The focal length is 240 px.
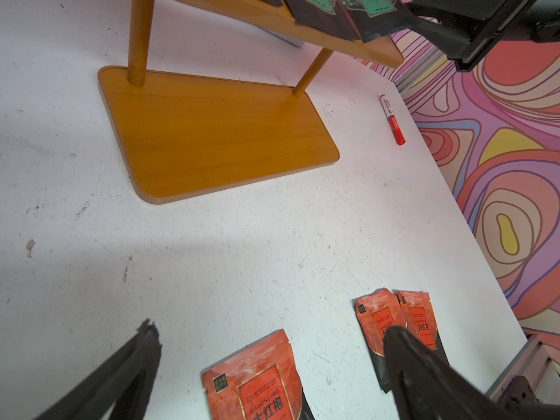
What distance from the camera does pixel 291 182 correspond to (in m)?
0.30

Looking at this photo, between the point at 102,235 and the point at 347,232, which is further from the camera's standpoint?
the point at 347,232

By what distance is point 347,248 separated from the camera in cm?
31.3

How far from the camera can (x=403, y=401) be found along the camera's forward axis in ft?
0.28

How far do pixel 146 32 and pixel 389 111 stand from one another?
57.1 centimetres

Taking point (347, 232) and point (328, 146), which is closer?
point (347, 232)

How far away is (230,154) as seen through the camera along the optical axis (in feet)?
0.82

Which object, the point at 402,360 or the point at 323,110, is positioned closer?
the point at 402,360

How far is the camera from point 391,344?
93mm

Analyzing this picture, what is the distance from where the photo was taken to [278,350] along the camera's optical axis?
0.672ft

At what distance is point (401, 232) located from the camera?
409 mm

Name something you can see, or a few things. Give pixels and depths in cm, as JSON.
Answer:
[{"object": "red marker", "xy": [392, 118], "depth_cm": 58.3}]

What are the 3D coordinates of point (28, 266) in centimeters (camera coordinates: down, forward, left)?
(3.3, 14.0, 15.6)

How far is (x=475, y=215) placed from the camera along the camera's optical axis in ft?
2.14

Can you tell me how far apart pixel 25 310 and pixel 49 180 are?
0.08 metres

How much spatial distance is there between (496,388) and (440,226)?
0.847 ft

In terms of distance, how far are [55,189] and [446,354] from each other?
1.577 ft

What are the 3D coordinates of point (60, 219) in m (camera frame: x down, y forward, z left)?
(0.006, 0.157, 0.152)
